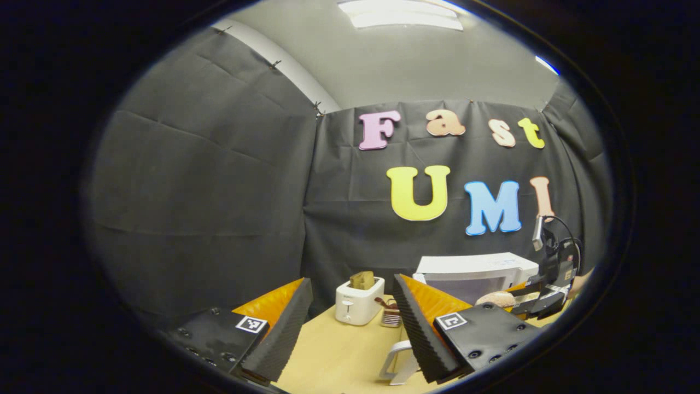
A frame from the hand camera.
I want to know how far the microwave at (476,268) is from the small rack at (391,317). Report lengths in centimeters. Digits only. 34.4
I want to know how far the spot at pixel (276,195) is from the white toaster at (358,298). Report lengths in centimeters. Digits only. 66.8
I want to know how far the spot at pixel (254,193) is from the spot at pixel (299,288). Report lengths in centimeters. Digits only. 74.6
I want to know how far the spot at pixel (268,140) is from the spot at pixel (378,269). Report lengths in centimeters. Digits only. 97.5
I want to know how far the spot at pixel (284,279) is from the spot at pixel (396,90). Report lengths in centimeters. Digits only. 285.2
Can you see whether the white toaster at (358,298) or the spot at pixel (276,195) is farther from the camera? spot at pixel (276,195)
